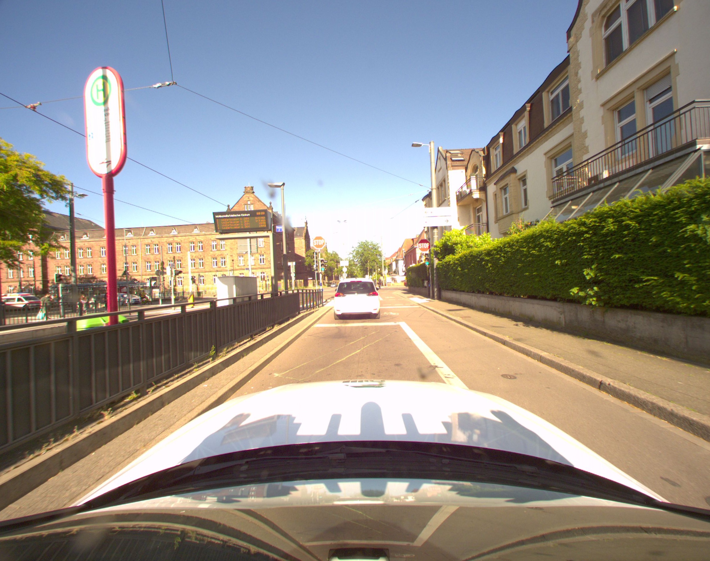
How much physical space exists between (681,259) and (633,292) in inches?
36.5

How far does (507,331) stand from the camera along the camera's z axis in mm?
6661

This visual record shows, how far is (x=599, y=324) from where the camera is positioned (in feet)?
17.7

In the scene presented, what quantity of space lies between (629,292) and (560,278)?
1.63 m

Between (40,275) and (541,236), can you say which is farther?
(40,275)

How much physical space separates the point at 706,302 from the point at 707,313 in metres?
0.30

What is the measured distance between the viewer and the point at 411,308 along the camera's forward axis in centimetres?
1385

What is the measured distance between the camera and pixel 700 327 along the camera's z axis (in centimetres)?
376

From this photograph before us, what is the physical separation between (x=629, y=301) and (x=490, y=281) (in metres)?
5.14

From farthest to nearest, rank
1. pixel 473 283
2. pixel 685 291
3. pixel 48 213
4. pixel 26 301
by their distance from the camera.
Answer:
pixel 26 301
pixel 48 213
pixel 473 283
pixel 685 291

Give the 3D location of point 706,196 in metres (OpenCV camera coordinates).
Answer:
(4.58, -1.07, 3.51)

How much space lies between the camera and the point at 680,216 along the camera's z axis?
12.4 feet

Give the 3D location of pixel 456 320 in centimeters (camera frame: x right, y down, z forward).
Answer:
(337, 144, 929)

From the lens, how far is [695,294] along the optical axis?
12.2ft

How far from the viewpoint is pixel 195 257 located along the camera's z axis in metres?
59.5

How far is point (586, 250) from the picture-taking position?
17.9 feet

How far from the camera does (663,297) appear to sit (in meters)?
4.04

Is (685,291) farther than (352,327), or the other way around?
(352,327)

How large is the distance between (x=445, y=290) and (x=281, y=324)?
10.8 metres

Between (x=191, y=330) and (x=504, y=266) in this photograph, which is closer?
(x=191, y=330)

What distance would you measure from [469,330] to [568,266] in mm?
2897

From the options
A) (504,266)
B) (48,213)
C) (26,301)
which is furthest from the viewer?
(26,301)

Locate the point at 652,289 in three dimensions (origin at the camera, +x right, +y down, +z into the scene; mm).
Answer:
(4639, 163, 4212)
